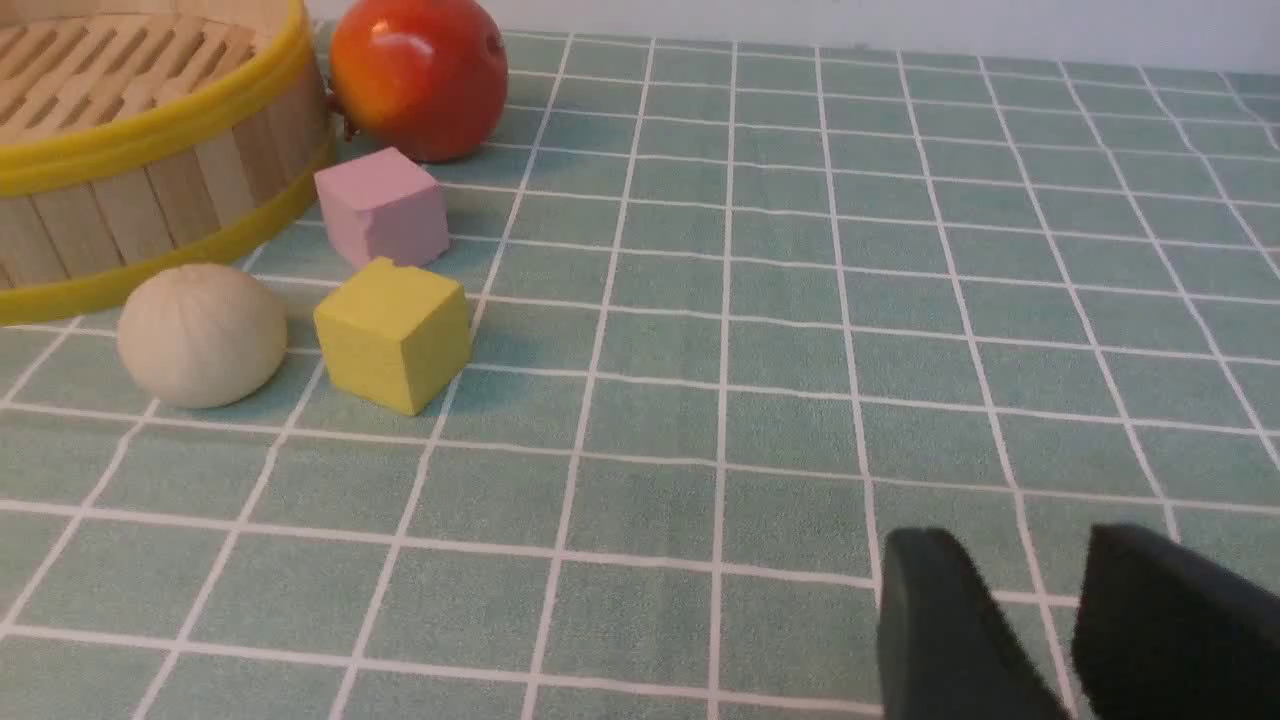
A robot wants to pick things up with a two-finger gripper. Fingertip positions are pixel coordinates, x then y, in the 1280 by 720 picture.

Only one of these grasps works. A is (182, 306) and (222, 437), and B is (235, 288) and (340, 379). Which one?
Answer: A

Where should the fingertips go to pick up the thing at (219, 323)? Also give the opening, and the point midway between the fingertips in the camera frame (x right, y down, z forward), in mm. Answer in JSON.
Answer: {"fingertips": [[115, 423], [304, 300]], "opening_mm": 76, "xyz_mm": [-152, -7, 312]}

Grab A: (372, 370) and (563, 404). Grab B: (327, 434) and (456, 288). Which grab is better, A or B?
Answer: B

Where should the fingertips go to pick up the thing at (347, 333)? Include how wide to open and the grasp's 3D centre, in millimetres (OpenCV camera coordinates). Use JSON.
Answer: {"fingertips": [[308, 339], [487, 380]], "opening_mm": 68, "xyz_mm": [-92, -6, 318]}

